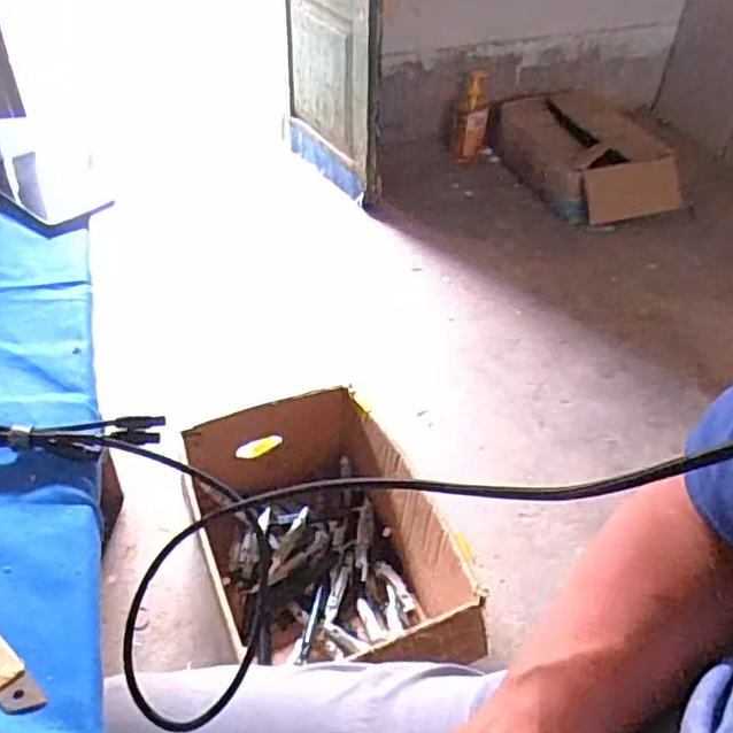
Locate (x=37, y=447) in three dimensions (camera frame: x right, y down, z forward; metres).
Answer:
(-0.207, 0.051, 0.427)

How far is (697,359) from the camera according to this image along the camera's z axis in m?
1.457

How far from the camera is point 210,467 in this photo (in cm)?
110.3

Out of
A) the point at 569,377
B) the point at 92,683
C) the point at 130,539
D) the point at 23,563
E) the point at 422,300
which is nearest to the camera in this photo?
the point at 92,683

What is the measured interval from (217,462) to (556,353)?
28.75 inches

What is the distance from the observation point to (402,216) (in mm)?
1786

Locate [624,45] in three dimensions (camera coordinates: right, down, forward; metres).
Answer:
(0.722, -0.903, 2.006)

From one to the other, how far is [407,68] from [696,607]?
181.2cm

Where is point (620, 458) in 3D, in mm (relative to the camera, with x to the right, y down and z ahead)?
(447, 163, 1267)

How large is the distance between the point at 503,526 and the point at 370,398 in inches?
16.81

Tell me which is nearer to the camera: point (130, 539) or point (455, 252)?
point (130, 539)

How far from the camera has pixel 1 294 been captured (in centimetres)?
56.5

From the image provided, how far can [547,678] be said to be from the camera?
303 mm

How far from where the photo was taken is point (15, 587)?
1.197 feet

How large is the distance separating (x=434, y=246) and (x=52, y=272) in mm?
1207

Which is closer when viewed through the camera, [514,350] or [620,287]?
[514,350]

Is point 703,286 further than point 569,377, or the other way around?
point 703,286

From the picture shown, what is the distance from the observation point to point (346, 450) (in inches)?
44.86

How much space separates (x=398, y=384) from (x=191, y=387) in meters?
0.994

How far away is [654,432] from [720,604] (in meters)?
1.005

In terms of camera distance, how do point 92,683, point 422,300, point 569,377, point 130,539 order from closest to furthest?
point 92,683 < point 130,539 < point 569,377 < point 422,300

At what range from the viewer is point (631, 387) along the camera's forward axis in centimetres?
137.8

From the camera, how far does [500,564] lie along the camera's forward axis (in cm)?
109.8
